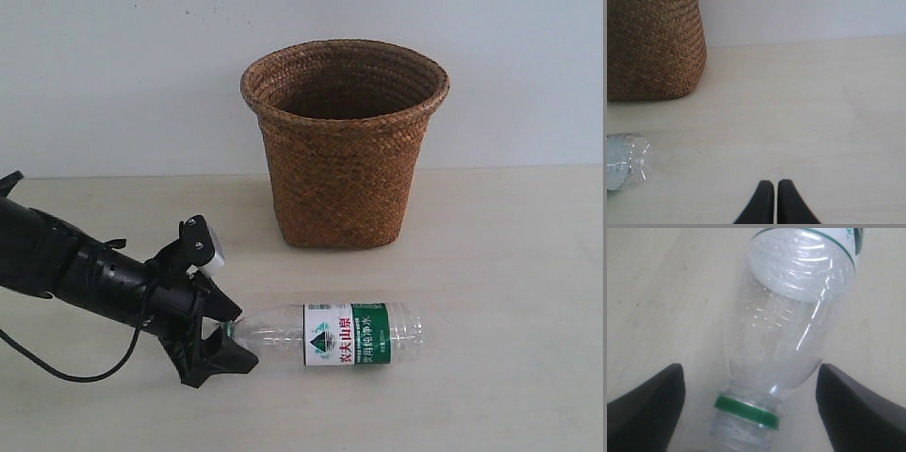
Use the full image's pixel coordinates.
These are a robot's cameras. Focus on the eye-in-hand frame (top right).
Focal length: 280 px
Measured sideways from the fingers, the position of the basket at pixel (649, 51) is 18.6 centimetres left.
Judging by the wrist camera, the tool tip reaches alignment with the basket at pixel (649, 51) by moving up.
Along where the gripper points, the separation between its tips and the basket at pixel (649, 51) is 32.8 centimetres.
